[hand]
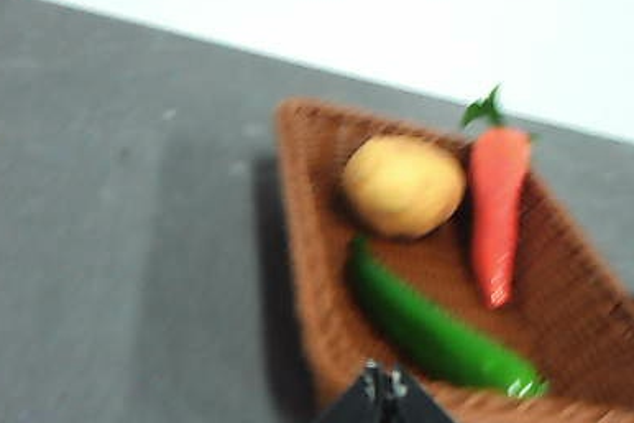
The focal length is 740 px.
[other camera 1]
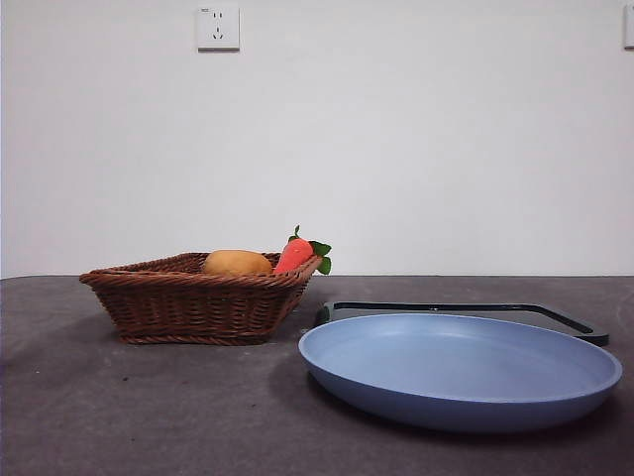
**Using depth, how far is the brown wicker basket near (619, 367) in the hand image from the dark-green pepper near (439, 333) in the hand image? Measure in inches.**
3.9 inches

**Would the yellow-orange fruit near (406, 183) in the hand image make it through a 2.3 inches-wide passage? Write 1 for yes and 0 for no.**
0

